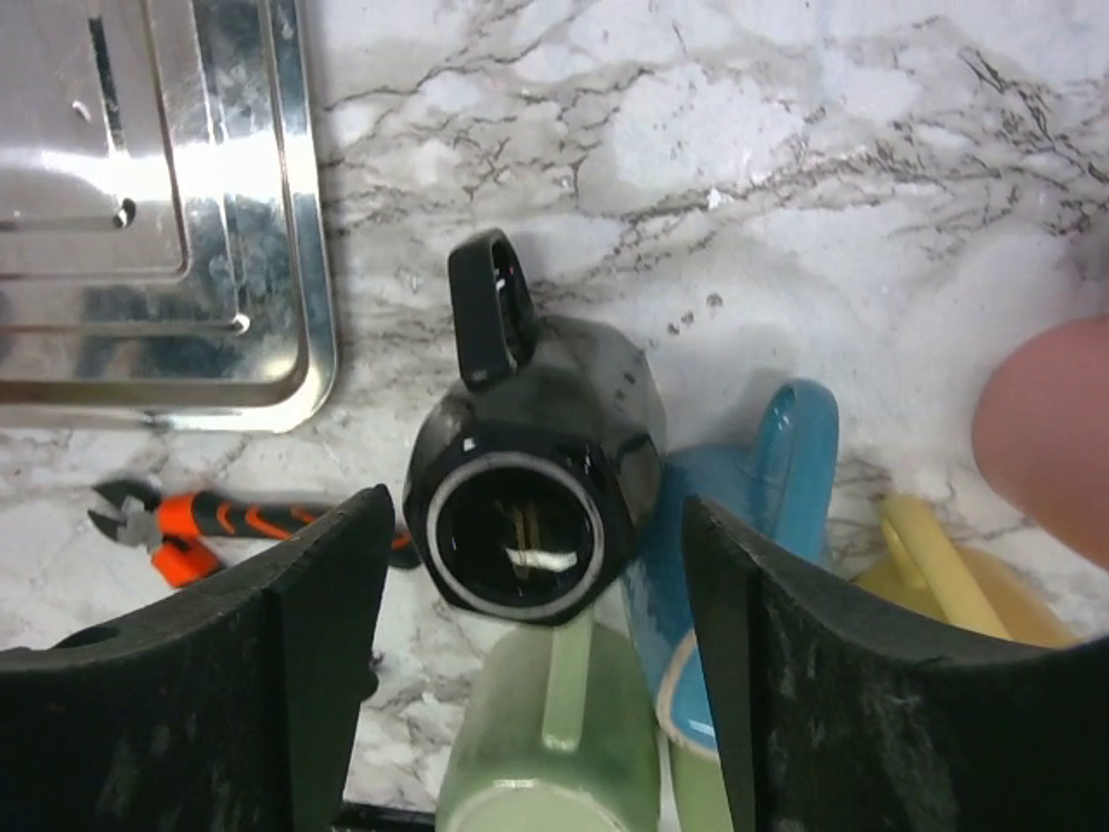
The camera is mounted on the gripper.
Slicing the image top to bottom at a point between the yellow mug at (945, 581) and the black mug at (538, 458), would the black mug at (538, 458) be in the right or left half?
left
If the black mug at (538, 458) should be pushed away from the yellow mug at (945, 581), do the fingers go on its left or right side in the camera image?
right
